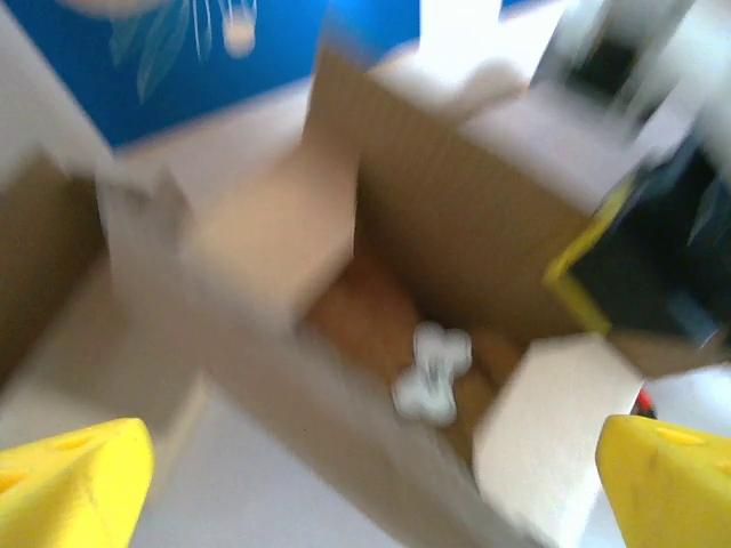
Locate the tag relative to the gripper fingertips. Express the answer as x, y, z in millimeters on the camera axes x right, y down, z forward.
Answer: 38, 25, 176
